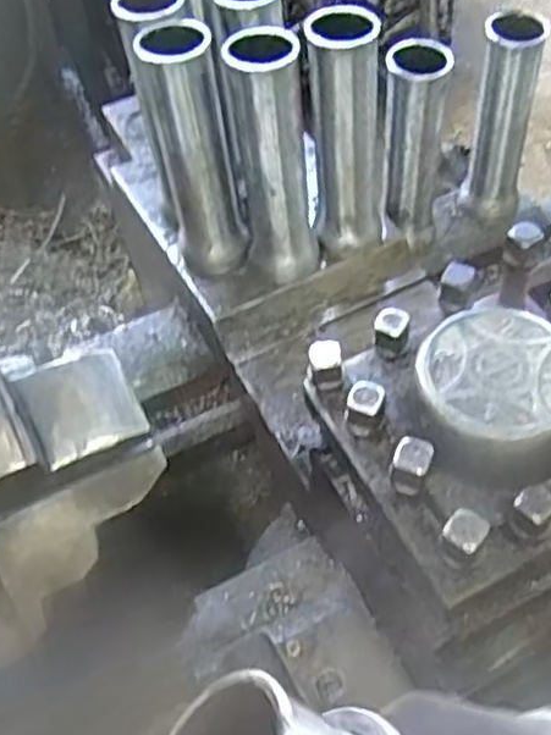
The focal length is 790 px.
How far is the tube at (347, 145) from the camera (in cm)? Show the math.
Endpoints: (340, 5), (340, 255)
True size ≈ 19.4 cm
Size in the image = 255 - 5 = 250 px
Distance from the camera = focal length × true size / size in the image = 790 × 19.4 / 250 = 61.3 cm
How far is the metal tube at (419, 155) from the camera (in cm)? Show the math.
Endpoints: (419, 37), (419, 246)
True size ≈ 18.3 cm
Size in the image = 246 - 37 = 209 px
Distance from the camera = focal length × true size / size in the image = 790 × 18.3 / 209 = 69.2 cm
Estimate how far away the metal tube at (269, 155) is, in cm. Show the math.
Endpoints: (256, 26), (280, 285)
True size ≈ 19.6 cm
Size in the image = √((280 - 256)² + (285 - 26)²) = 260 px
Distance from the camera = focal length × true size / size in the image = 790 × 19.6 / 260 = 59.6 cm
